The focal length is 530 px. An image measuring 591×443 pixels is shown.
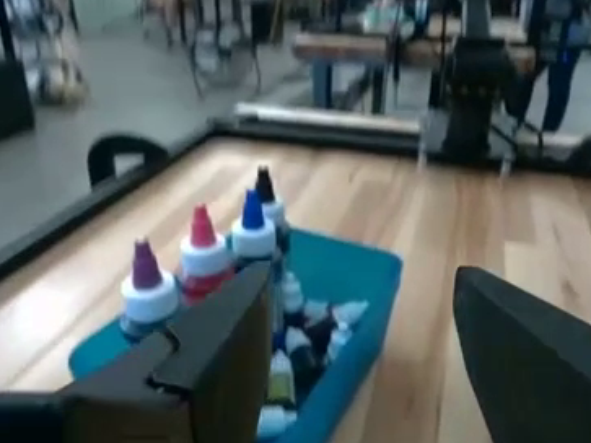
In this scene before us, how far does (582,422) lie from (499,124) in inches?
26.96

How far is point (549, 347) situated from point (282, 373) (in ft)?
0.861

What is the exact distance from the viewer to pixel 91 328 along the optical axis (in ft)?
1.310

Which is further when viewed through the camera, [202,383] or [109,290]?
[109,290]

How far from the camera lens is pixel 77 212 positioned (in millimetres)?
538

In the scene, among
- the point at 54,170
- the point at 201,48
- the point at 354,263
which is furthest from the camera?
the point at 201,48

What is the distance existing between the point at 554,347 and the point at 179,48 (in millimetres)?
5372

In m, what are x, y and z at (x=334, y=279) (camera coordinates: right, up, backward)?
(0.029, -0.041, -0.383)

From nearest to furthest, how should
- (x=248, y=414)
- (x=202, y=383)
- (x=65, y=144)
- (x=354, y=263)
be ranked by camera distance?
(x=202, y=383), (x=248, y=414), (x=354, y=263), (x=65, y=144)

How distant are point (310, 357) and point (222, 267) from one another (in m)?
0.082

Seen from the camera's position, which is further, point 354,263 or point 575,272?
point 575,272

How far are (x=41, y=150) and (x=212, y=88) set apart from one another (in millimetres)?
1470

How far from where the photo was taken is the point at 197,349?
0.228ft

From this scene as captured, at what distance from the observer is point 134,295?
10.52 inches

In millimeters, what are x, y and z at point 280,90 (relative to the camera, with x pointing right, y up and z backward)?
(-107, 982, -3929)

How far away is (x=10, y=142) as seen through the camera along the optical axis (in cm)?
334.5

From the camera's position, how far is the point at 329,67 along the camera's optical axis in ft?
5.722

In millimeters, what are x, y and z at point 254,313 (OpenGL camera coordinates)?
(-6, -15, -85)

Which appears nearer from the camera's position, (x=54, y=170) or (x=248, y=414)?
(x=248, y=414)

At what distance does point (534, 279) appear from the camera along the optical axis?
1.472ft

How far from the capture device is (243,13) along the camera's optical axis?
4.021 meters

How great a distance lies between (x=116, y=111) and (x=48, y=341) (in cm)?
371.4

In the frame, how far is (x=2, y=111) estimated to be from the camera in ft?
10.861
